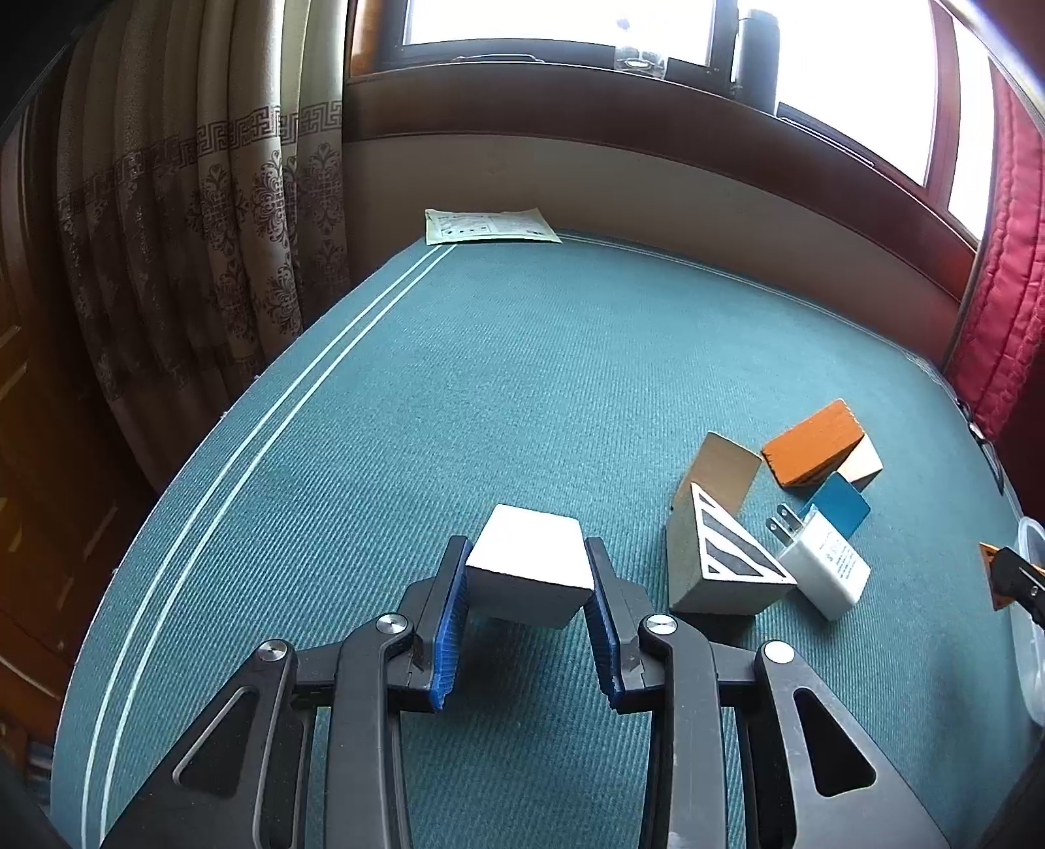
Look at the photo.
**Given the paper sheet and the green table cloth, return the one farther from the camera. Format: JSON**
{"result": "paper sheet"}

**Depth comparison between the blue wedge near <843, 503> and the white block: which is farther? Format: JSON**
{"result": "blue wedge"}

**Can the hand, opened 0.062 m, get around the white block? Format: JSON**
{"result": true}

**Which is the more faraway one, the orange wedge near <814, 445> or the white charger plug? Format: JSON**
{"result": "orange wedge"}

